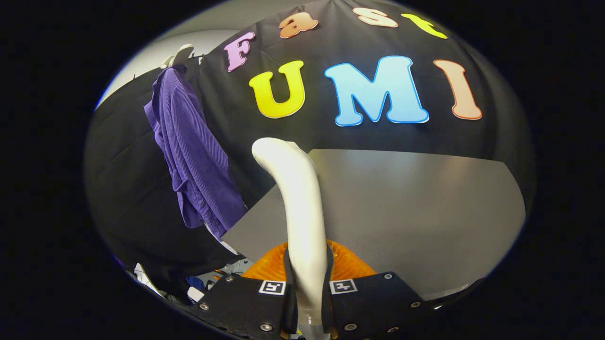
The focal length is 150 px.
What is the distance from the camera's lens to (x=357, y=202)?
20.2cm

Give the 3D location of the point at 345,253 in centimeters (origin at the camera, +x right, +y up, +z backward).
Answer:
(3.0, -7.1, -10.7)

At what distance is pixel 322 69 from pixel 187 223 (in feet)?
2.667

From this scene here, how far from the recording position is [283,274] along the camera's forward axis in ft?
0.263

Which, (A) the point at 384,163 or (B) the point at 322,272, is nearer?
(B) the point at 322,272

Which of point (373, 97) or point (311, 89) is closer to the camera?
point (373, 97)

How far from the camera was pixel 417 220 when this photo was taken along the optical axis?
0.476 ft

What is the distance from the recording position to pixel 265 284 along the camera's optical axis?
0.062m

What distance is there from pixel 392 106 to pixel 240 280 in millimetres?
597

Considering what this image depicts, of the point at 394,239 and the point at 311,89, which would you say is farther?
the point at 311,89

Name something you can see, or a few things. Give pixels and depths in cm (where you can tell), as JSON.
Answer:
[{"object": "grey table", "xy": [416, 212], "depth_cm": 15.5}, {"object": "purple shirt", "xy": [191, 156], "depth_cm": 26.1}, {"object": "white hanger", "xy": [178, 54]}, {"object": "steamer", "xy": [302, 203]}]

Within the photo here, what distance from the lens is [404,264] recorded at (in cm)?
10.5

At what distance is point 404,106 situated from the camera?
1.319ft

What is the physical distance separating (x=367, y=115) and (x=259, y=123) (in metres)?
0.541

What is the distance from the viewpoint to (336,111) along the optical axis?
1.786ft

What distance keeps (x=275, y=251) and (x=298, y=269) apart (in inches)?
1.15

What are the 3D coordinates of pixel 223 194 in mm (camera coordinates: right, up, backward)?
(-208, -53, -343)

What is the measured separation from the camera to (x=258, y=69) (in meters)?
0.585
